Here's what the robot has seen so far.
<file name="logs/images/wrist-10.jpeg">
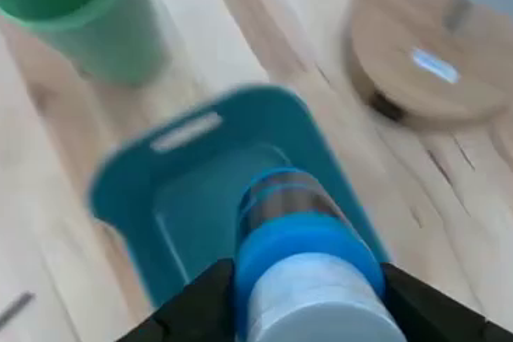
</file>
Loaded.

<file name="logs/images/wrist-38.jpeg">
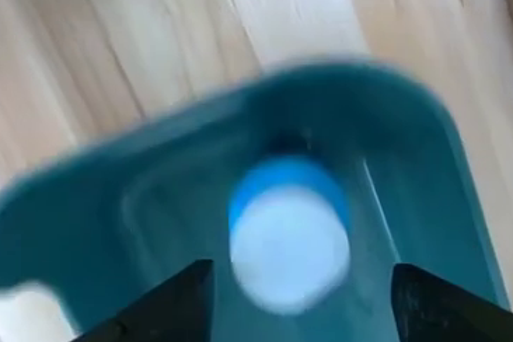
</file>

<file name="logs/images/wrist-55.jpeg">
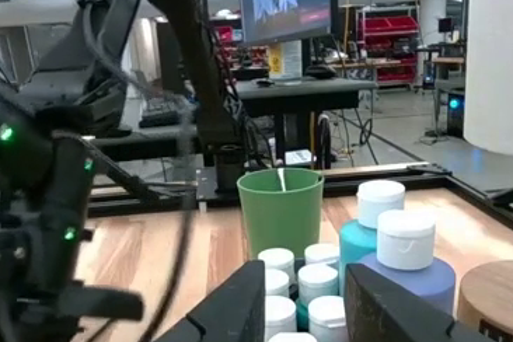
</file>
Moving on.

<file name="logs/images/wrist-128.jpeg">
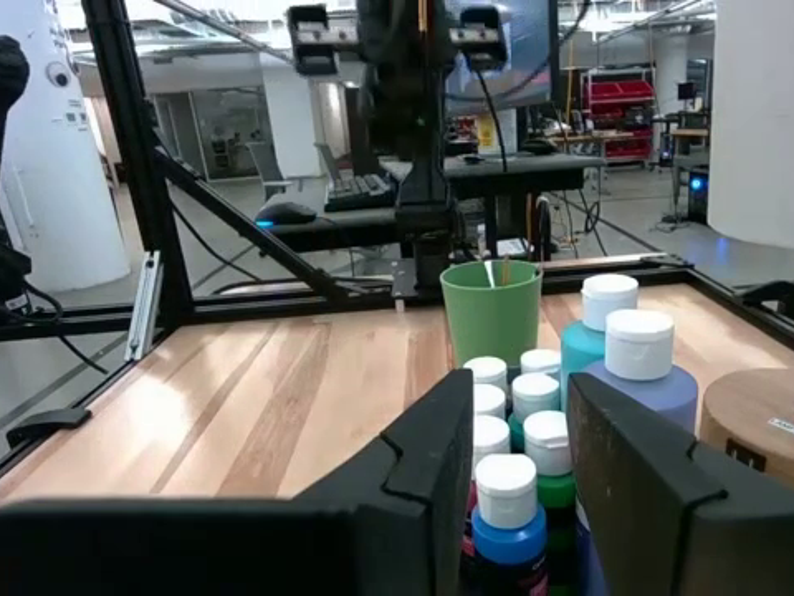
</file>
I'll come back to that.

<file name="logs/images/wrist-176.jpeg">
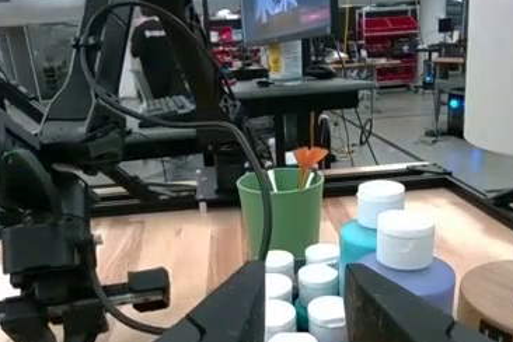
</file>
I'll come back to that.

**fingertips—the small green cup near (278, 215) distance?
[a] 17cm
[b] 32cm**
[b]

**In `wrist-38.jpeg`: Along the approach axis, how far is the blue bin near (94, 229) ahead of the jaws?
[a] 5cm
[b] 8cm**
[b]

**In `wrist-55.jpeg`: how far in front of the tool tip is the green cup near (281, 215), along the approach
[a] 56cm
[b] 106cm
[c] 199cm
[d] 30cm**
[d]

